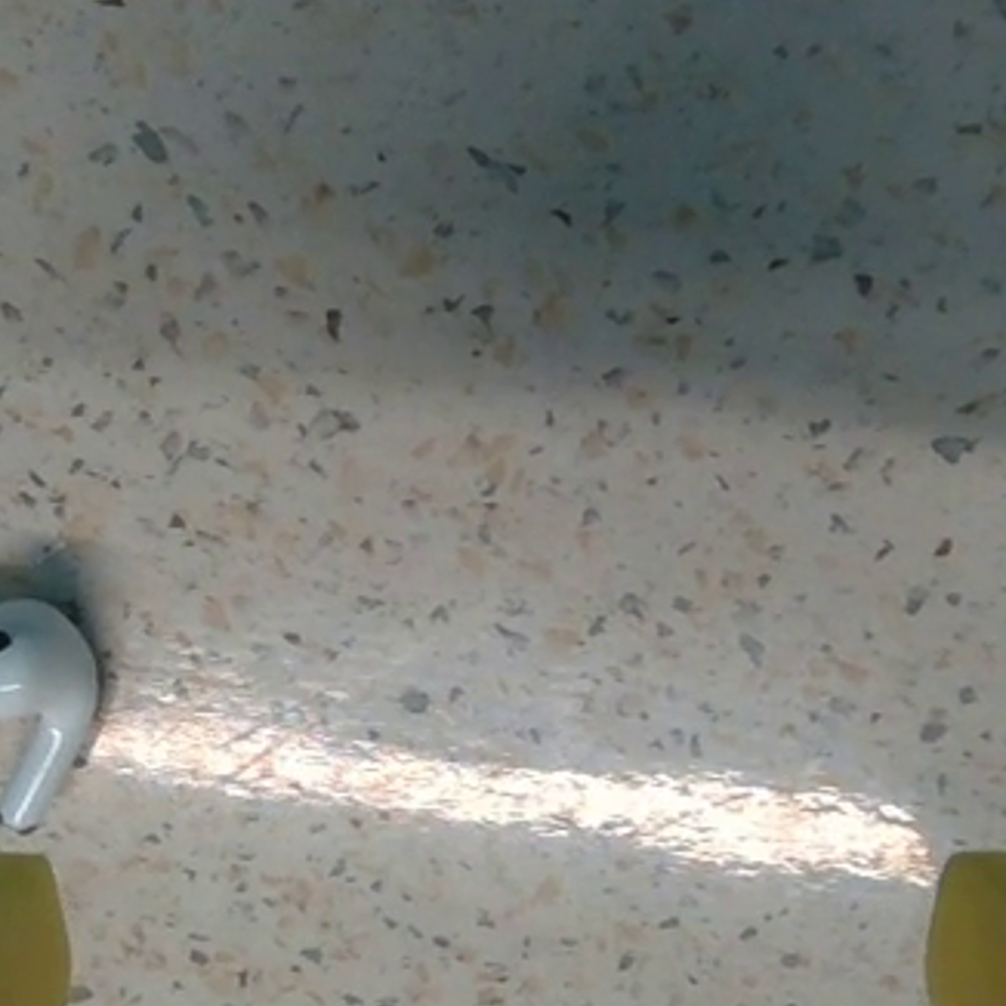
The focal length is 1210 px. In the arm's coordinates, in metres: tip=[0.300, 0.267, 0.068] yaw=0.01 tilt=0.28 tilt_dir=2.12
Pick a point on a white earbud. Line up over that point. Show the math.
White earbud: at (10, 661)
Going straight down, the gripper lands at: (558, 651)
Offset right in the image: about -0.064 m
Offset up in the image: about 0.001 m
Image right, in the arm's axes = (cos(yaw), sin(yaw)) = (cos(0.01), sin(0.01)) = (1.000, 0.010)
Image up, in the arm's axes = (-sin(yaw), cos(yaw)) = (-0.010, 1.000)
Move = offset right * image right + offset up * image up = -0.064 * (1.000, 0.010) + 0.001 * (-0.010, 1.000) = (-0.064, 0.000) m
Goal = tip + move = (0.300, 0.267) + (-0.064, 0.000) = (0.236, 0.267) m
Length of the move = sqrt((-0.064)^2 + 0.000^2) = 0.064 m
Already lined up (within 0.02 m)? 0.064 >= 0.02, so no
